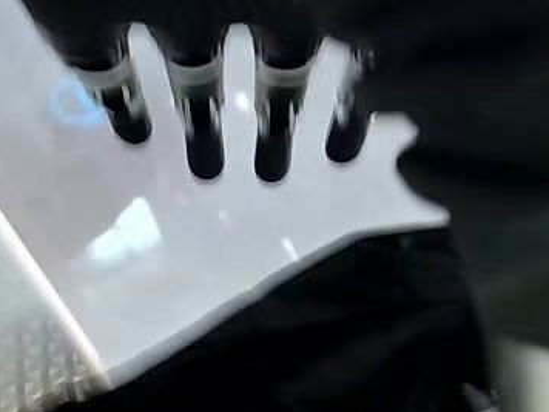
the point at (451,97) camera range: 6.5 cm.
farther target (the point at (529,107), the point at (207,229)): The point at (207,229).
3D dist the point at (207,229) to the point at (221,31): 52.9 cm.
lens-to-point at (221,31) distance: 8.3 cm.
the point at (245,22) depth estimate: 8.1 cm.
